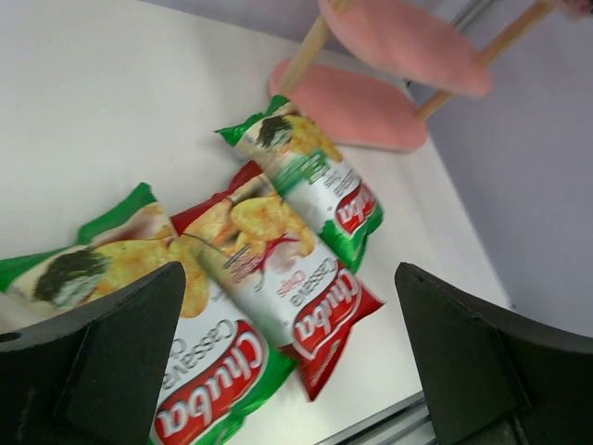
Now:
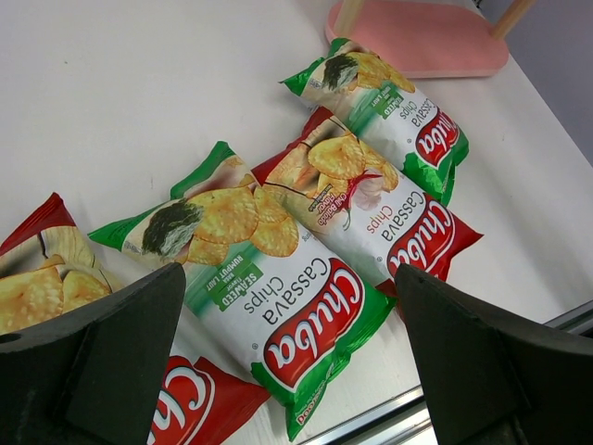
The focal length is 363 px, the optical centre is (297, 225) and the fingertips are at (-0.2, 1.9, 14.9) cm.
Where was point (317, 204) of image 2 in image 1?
[232, 262]
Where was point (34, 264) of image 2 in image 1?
out of view
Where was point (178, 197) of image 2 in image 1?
[85, 243]
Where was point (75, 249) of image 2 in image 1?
out of view
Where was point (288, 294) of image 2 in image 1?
[188, 357]
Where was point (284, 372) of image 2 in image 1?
[173, 440]
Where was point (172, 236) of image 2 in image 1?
[70, 287]
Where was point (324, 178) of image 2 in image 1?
[244, 237]
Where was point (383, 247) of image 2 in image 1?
[290, 311]
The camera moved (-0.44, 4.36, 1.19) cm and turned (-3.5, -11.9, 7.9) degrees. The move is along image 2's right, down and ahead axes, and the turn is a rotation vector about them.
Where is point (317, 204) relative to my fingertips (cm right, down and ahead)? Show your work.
Same point in image 1: (232, 262)
Lens distortion: small
Without the rotation = (232, 262) rotated by (3.5, 11.9, -7.9) degrees = (312, 243)
Disparity in y = 243 - 204 = 39 px
Pixels from centre = 243 - 225 = 18 px
Depth = (focal length · move down - pixels from centre · move ahead) / disparity = (363 · 4.36 - 18 · 1.19) / 39 = (1582.68 - 21.42) / 39 = 1561.26 / 39 = 40.0 cm
Right of the camera = (x - centre x) · depth / focal length = (317 - 297) · 40.0 / 363 = 2.2 cm
Down from the camera = (y - centre y) · depth / focal length = (204 - 225) · 40.0 / 363 = -2.3 cm
From the fingertips = (right, down, depth) - fingertips = (2.2, -2.3, 40.0) - (-0.2, 1.9, 14.9) = (2.4, -4.2, 25.1) cm
Would the fingertips close on that exact spot? no
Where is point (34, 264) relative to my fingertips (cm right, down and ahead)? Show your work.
Same point in image 1: out of view, so can't triangulate
Depth by eye ≈ 28.4 cm
Right of the camera ≈ -20.9 cm
Down from the camera ≈ 3.1 cm
From the fingertips = (right, down, depth) - fingertips = (-20.9, 3.1, 28.4) - (-0.2, 1.9, 14.9) = (-20.7, 1.2, 13.5) cm
Would the fingertips close on that exact spot? no
